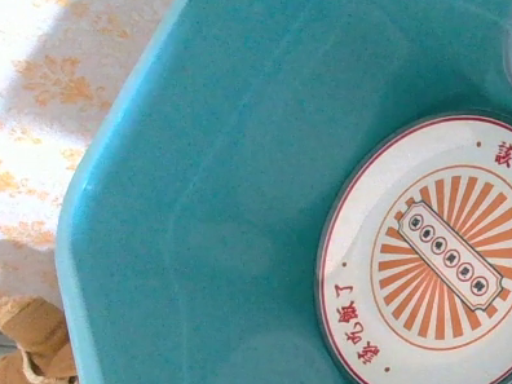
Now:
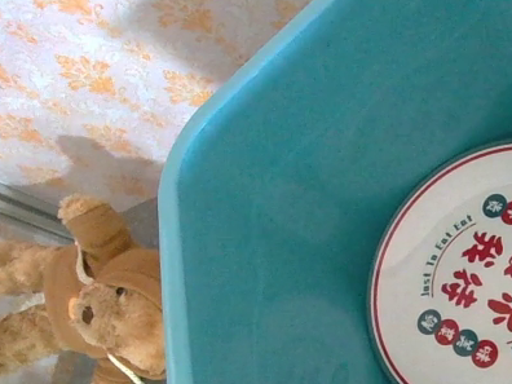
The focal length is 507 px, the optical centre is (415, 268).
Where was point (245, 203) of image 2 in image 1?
[154, 255]
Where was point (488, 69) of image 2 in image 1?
[361, 56]
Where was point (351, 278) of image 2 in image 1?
[292, 302]
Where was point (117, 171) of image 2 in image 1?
[48, 264]
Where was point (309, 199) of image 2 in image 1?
[224, 234]
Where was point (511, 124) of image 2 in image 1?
[405, 106]
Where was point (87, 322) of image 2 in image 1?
out of view
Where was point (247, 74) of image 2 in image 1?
[115, 124]
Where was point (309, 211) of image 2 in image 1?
[228, 246]
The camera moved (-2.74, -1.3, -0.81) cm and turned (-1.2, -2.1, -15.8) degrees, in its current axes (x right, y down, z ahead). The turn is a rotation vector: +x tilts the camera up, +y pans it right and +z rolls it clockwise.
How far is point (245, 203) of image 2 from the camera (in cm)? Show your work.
In image 1: (154, 255)
Lens distortion: small
With the camera's turn undone = (154, 255) rotated by (1.2, 2.1, 15.8) degrees = (191, 178)
Parallax in x = 191 - 245 = -54 px
Pixels from centre = 191 - 415 = -224 px
Depth = (focal length * move right - pixels from centre * move ahead) / parallax = (507 * (-2.74) - (-224) * (-0.81)) / (-54) = (-1389.18 - 181.44) / (-54) = -1570.62 / (-54) = 29.1 cm
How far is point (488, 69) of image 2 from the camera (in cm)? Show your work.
In image 1: (361, 56)
Lens distortion: small
With the camera's turn undone = (361, 56) rotated by (1.2, 2.1, 15.8) degrees = (441, 40)
Parallax in x = 441 - 488 = -47 px
Pixels from centre = 441 - 415 = 26 px
Depth = (focal length * move right - pixels from centre * move ahead) / parallax = (507 * (-2.74) - 26 * (-0.81)) / (-47) = (-1389.18 - (-21.06)) / (-47) = -1368.12 / (-47) = 29.1 cm
